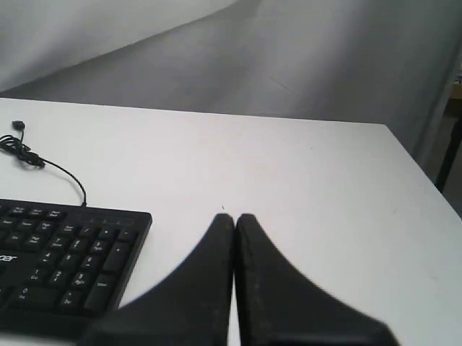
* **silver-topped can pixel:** Not visible
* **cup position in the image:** No cup in this image
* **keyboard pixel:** 64,249
